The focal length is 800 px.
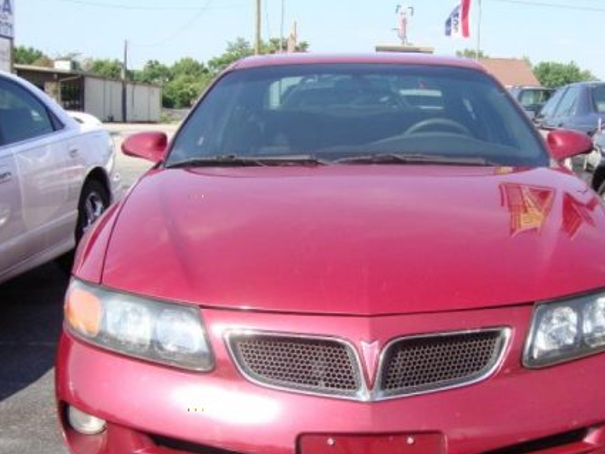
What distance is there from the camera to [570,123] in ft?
35.3

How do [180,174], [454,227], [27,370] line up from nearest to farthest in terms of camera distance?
[454,227]
[180,174]
[27,370]

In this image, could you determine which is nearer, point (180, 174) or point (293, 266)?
point (293, 266)

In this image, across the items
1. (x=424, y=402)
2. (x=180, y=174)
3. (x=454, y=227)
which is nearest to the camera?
(x=424, y=402)

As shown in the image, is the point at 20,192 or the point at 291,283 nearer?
the point at 291,283

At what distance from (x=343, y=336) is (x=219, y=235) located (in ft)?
1.96

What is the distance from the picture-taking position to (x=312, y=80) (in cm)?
378

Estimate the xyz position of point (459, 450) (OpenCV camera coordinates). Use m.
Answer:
(0.40, 0.56, 1.99)

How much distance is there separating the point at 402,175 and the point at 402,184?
12cm

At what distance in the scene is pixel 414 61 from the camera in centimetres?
395

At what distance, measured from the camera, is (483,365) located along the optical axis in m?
2.08

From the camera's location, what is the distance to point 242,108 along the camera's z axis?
3616mm

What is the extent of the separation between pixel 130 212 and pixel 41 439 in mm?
1078

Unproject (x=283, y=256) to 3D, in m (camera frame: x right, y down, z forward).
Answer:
(-0.05, 0.09, 2.29)

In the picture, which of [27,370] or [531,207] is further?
[27,370]

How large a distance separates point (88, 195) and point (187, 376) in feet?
13.2

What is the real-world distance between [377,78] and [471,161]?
0.80 metres

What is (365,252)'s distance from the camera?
2285mm

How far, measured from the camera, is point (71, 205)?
216 inches

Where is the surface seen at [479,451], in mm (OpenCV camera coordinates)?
(448, 572, 1998)

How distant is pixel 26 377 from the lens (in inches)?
154

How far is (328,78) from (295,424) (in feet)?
7.05

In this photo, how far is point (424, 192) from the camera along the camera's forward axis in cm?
276
